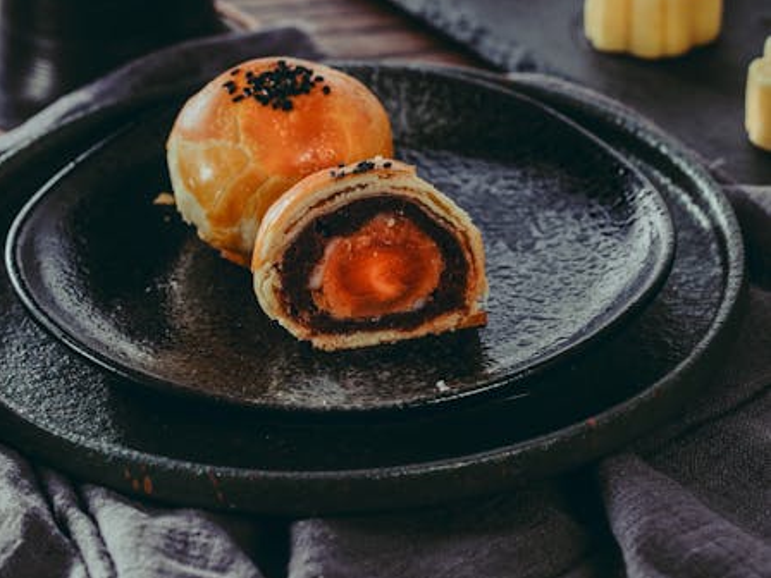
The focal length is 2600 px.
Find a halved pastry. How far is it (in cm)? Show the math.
Location: (369, 258)
Edges: (255, 252), (482, 265)
Span in the image = sqrt((482 - 255)**2 + (265 - 252)**2) = 227 px
True span ~ 5.5 cm
Distance from the camera = focal length * true span / span in the image = 2600 * 5.5 / 227 = 63.0 cm
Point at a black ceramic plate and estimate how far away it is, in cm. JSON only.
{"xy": [329, 446], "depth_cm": 60.5}
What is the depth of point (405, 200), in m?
0.637
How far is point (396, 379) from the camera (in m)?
0.619
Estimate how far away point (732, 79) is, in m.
0.816
